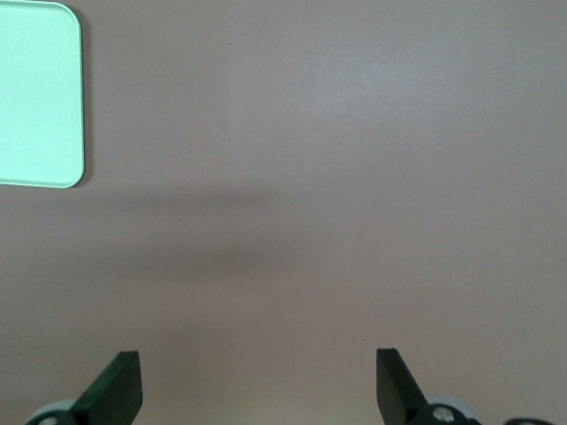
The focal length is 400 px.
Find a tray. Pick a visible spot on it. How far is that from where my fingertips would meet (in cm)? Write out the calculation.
Where the fingertips would meet: at (259, 355), depth: about 16.4 cm
Tray: at (17, 61), depth: about 58.4 cm
Ahead = object depth - fingertip depth = 58.4 - 16.4 = 42.0 cm
Right of the fingertips: about -38.4 cm
Down from the fingertips: about -27.7 cm
Distance = sqrt(ahead^2 + right^2 + down^2) = sqrt(42.0^2 + (-38.4)^2 + (-27.7)^2) = 63.3 cm
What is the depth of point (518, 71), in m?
0.567
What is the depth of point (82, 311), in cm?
66.5
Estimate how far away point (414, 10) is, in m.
0.557
